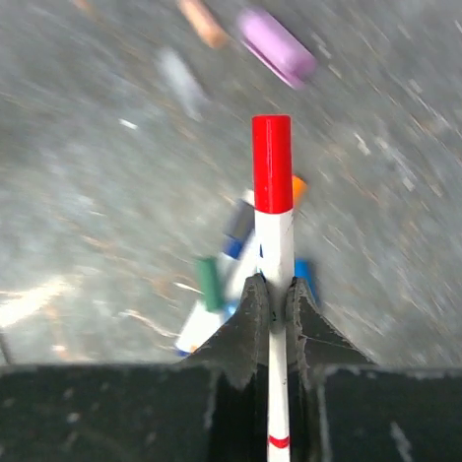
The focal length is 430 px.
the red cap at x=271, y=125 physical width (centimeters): 1
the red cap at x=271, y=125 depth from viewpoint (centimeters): 13
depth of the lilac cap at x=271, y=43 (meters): 0.23
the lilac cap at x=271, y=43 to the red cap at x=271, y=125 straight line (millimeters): 123
